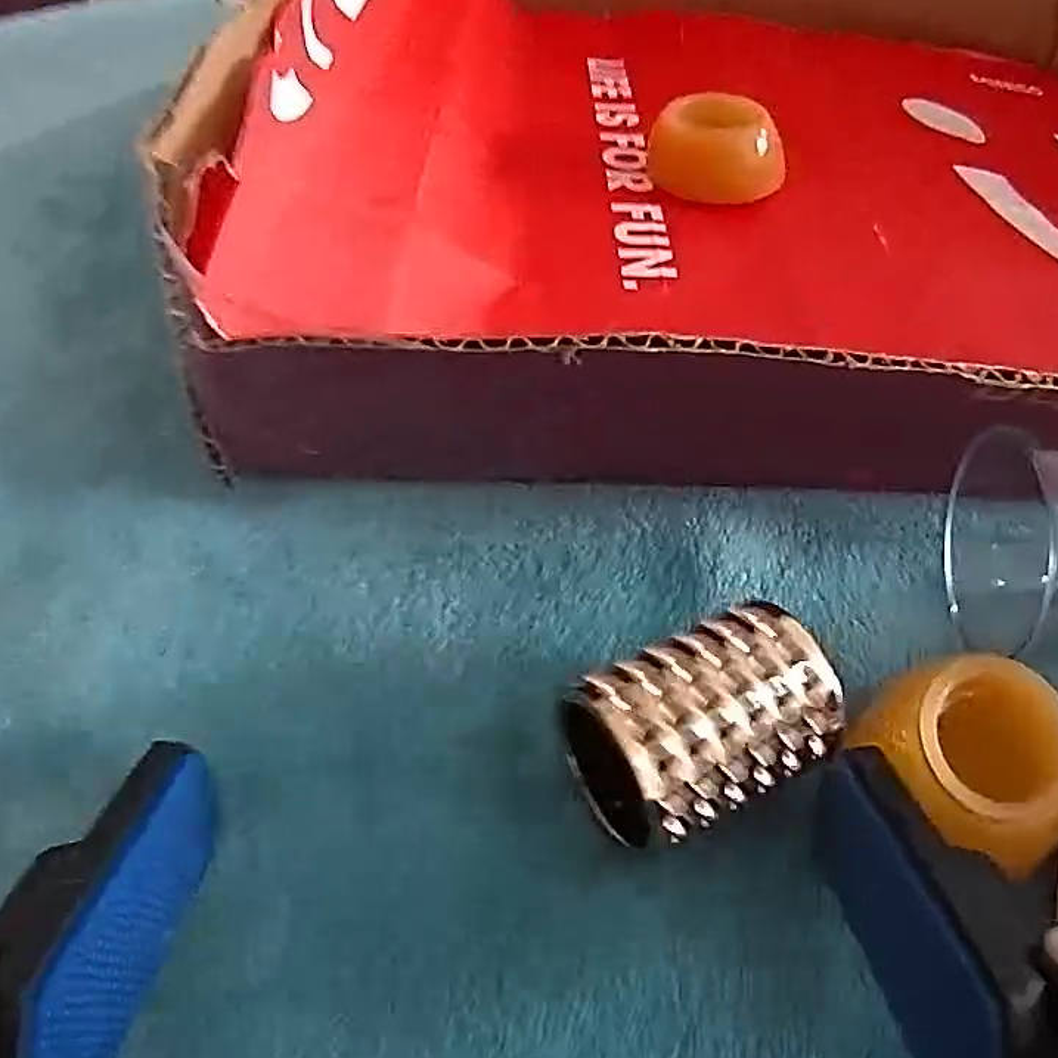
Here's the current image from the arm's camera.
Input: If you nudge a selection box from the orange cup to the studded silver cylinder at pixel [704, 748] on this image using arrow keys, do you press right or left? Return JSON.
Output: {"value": "left"}
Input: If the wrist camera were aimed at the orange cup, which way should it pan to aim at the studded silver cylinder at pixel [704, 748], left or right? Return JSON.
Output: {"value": "left"}
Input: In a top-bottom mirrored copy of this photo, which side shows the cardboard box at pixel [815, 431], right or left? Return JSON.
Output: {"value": "right"}
